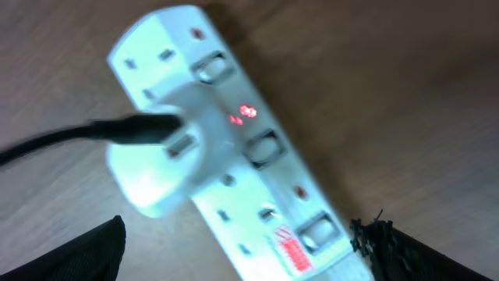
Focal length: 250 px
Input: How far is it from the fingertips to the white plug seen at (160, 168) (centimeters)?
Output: 5.3 centimeters in a straight line.
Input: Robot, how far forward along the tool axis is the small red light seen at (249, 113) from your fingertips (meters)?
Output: 0.064 meters more.
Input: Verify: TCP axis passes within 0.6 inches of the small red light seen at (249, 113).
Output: no
